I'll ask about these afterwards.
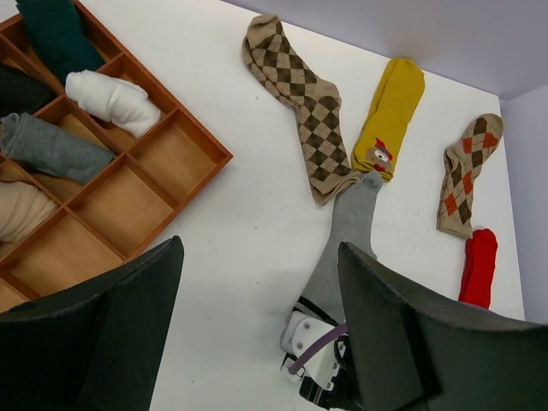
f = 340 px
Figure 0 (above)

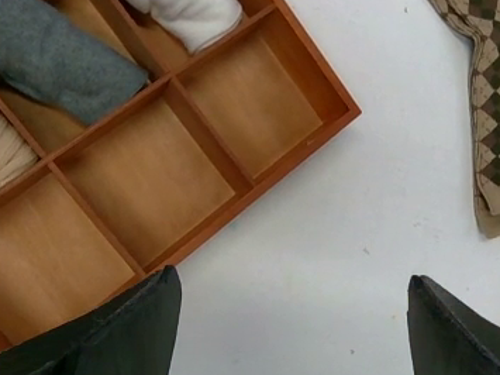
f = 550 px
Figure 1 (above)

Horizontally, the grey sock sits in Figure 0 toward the left.
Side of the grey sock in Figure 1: left.
